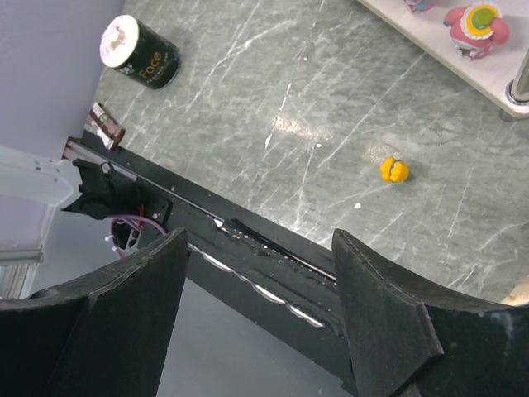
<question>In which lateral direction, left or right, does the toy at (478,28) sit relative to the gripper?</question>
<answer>Right.</answer>
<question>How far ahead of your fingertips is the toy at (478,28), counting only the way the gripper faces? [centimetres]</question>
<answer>22.6 centimeters.</answer>
